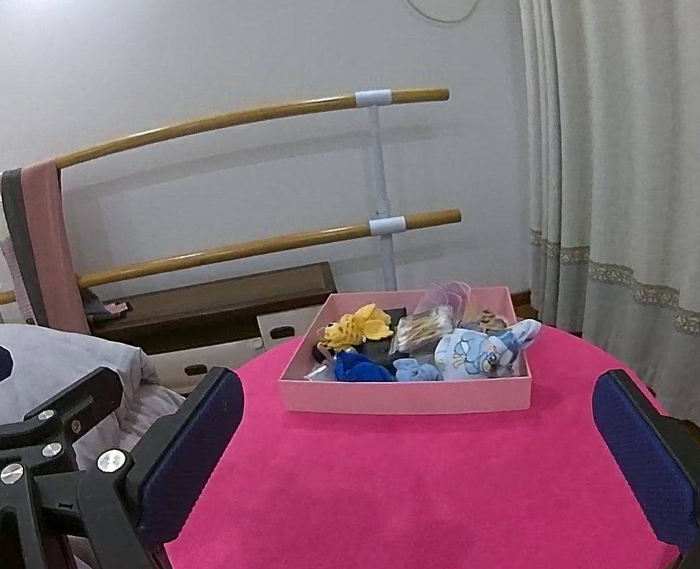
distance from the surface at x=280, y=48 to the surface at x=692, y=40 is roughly 149 centimetres
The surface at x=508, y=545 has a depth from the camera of 28 centimetres.
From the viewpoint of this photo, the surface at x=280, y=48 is 150 centimetres away.
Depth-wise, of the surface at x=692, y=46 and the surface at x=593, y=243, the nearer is the surface at x=692, y=46.
